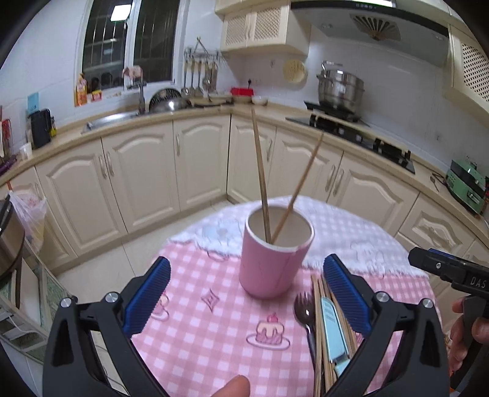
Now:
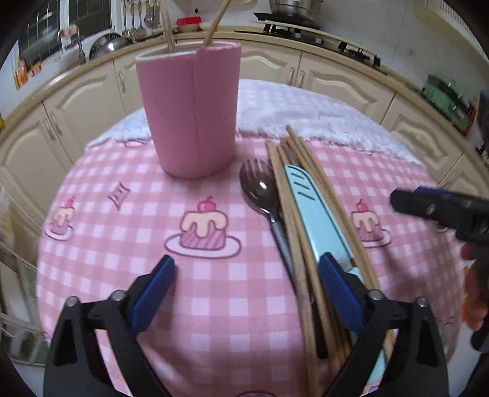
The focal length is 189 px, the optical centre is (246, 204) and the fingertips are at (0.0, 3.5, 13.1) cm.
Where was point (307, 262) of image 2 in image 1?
[323, 354]
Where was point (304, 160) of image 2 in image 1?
[333, 294]
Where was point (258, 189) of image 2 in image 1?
[304, 313]
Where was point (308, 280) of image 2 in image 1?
[322, 363]
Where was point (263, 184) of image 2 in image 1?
[307, 311]
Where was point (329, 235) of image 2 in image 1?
[338, 341]
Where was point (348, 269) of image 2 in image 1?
[344, 359]
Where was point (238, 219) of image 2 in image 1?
[290, 328]
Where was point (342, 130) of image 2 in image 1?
[365, 258]
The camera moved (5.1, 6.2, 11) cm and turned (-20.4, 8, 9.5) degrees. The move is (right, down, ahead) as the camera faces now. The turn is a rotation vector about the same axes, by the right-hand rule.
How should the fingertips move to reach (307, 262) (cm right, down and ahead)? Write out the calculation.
In image 1: (323, 354)
Lens distortion: too large to triangulate
Depth ≈ 11.9 cm
Right of the camera ≈ 4.1 cm
Down from the camera ≈ 4.0 cm
Offset = (right, down, depth) - fingertips = (4.1, 4.0, 11.9) - (0.0, 3.5, 13.1) = (4.1, 0.5, -1.2) cm
If I closed now, would that point be between the fingertips? maybe
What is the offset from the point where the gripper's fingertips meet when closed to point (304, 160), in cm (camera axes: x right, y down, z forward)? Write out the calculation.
In image 1: (333, 294)
Lens distortion: too large to triangulate
Depth ≈ 17.7 cm
Right of the camera ≈ 5.7 cm
Down from the camera ≈ -4.3 cm
Offset = (right, down, depth) - fingertips = (5.7, -4.3, 17.7) - (0.0, 3.5, 13.1) = (5.7, -7.8, 4.6) cm
If I closed now, would that point be between the fingertips? no
